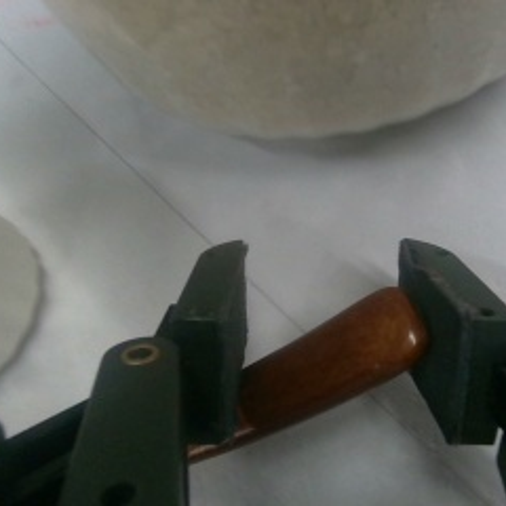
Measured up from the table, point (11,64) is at 0.0 centimeters.
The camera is 11.6 centimeters above the table.
